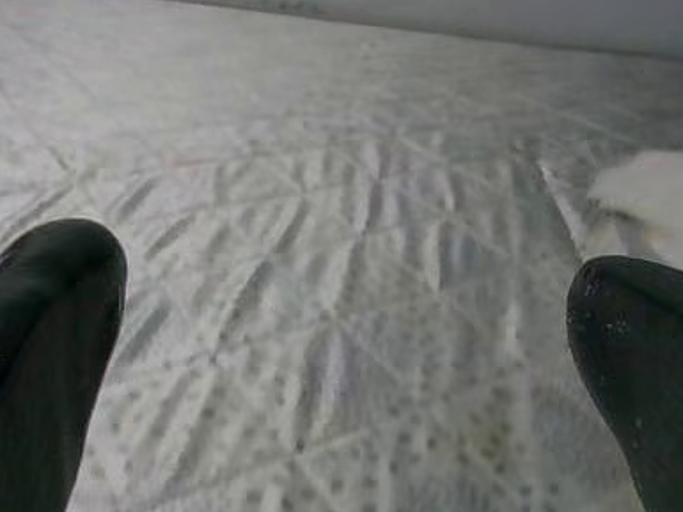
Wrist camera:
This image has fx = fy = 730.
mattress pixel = (321, 208)
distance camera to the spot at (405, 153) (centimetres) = 83.8
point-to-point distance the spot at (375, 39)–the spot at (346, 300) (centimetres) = 82.4
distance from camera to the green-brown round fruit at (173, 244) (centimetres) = Not in the image.
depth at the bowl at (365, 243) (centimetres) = Bowl not found.
